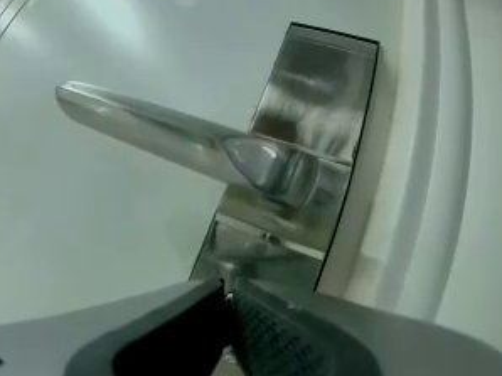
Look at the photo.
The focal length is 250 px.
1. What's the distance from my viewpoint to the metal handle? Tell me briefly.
From the viewpoint of this photo, the metal handle is 9.2 centimeters away.
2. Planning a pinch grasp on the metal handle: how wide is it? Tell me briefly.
Side to side, the width of the metal handle is about 2.0 centimeters.
